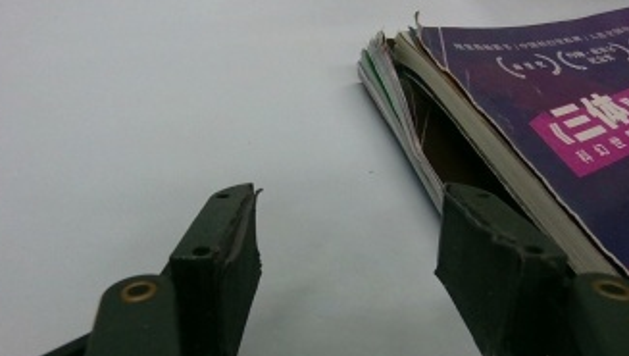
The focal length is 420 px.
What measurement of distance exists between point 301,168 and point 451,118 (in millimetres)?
56

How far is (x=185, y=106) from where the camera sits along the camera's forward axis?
0.179 m

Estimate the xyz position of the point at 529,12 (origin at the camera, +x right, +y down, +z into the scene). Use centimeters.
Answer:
(13.0, -10.0, 25.2)

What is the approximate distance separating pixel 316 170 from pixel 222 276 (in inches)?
3.65

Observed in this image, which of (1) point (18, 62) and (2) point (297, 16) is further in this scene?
(2) point (297, 16)

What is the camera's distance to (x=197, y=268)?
0.068 m

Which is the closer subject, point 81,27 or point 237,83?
point 237,83

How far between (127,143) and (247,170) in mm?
49

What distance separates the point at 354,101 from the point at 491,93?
0.061 metres

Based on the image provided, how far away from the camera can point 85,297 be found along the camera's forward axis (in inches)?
4.75

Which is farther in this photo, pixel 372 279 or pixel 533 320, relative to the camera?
pixel 372 279

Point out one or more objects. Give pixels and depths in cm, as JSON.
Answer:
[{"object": "magazines", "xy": [603, 118], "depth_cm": 14.6}]

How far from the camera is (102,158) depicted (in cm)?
15.7

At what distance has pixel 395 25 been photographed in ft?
0.762

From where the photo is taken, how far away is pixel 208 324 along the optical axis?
0.070 metres

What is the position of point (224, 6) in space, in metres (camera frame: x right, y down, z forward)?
(-0.051, -0.097, 0.237)

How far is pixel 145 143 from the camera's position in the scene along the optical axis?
163 mm

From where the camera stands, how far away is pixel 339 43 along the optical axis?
0.714 ft
